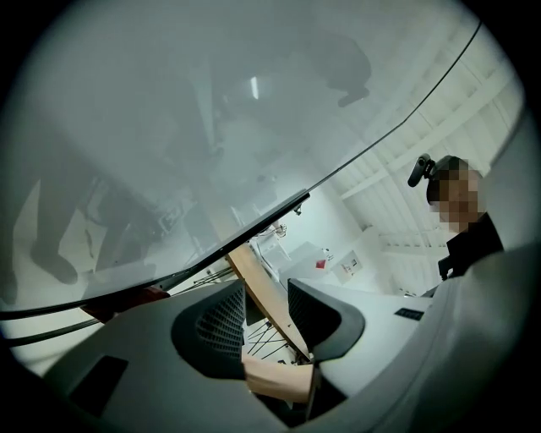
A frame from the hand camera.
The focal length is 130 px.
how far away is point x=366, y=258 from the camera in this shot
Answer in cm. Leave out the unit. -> 223.8
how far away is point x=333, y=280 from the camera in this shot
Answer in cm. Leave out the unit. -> 216.2
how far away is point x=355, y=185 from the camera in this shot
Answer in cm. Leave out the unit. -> 225.4
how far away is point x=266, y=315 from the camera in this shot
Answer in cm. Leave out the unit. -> 60.6
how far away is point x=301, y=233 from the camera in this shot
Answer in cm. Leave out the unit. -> 246.0
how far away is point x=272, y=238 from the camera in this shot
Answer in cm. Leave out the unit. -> 151.5
